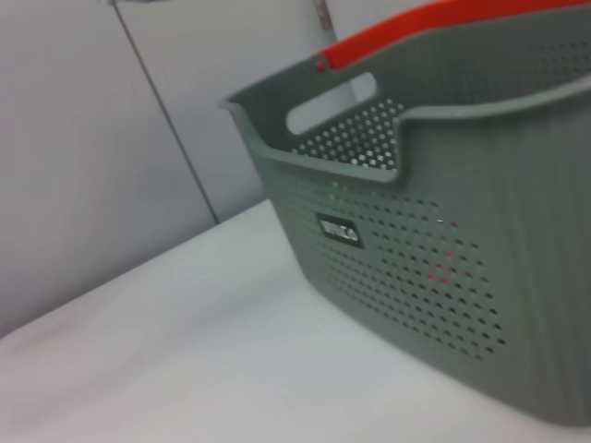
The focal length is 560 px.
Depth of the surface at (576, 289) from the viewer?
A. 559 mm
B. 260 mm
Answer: B
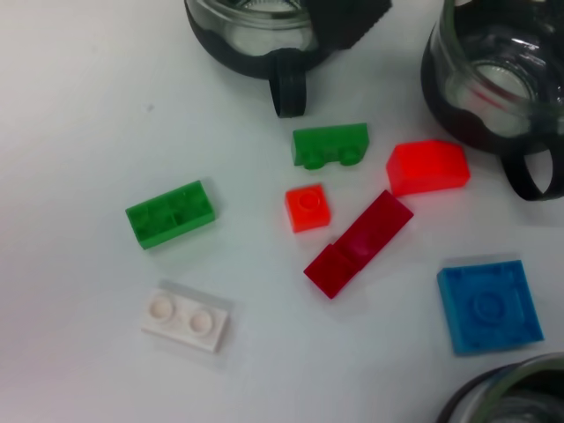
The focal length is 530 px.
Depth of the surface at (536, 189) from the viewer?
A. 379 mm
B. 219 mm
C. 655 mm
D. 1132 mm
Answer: B
